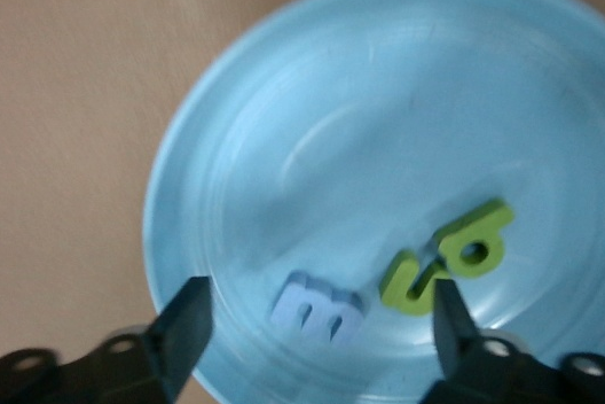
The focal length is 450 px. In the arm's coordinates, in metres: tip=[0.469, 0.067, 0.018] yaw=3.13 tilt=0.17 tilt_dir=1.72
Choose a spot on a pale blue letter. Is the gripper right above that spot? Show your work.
Pale blue letter: pixel (316, 308)
Going straight down, the gripper lands at: (323, 276)
Gap right in the image ≈ -0.003 m
Gap up in the image ≈ -0.013 m
Image right, in the arm's axes = (cos(yaw), sin(yaw)) = (cos(3.13), sin(3.13)) = (-1.000, 0.012)
Image up, in the arm's axes = (-sin(yaw), cos(yaw)) = (-0.012, -1.000)
Move = gap right × image right + gap up × image up = -0.003 × (-1.000, 0.012) + (-0.013) × (-0.012, -1.000) = (0.003, 0.013) m
Goal = tip + move = (0.469, 0.067) + (0.003, 0.013) = (0.472, 0.080) m
Length of the move = √(0.003² + 0.013²) = 0.013 m
Lined up (within 0.02 m)? 0.013 < 0.02, so yes
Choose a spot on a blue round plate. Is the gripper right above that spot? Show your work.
Blue round plate: pixel (415, 45)
Going straight down, the gripper lands at: (323, 276)
Gap right in the image ≈ 0.036 m
Gap up in the image ≈ 0.094 m
Image right, in the arm's axes = (cos(yaw), sin(yaw)) = (cos(3.13), sin(3.13)) = (-1.000, 0.012)
Image up, in the arm's axes = (-sin(yaw), cos(yaw)) = (-0.012, -1.000)
Move = gap right × image right + gap up × image up = 0.036 × (-1.000, 0.012) + 0.094 × (-0.012, -1.000) = (-0.037, -0.094) m
Goal = tip + move = (0.469, 0.067) + (-0.037, -0.094) = (0.432, -0.027) m
Length of the move = √((-0.037)² + (-0.094)²) = 0.101 m
Lined up (within 0.02 m)? 0.101 ≥ 0.02, so no
